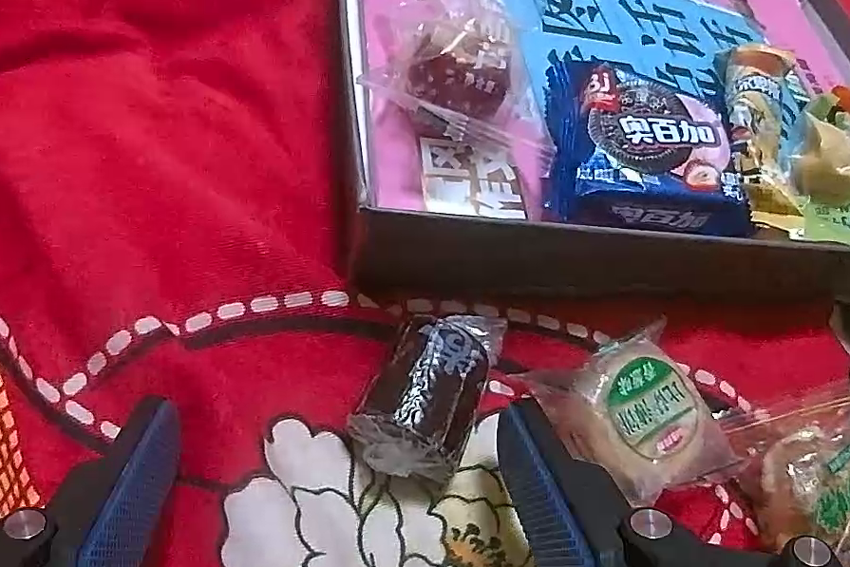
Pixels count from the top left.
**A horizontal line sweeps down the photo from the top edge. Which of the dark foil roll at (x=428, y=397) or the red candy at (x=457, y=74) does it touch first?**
The red candy

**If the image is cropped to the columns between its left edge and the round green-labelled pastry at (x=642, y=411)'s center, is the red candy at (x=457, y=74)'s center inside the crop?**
Yes

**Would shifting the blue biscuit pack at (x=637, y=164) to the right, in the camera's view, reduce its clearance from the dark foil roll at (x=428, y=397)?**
No

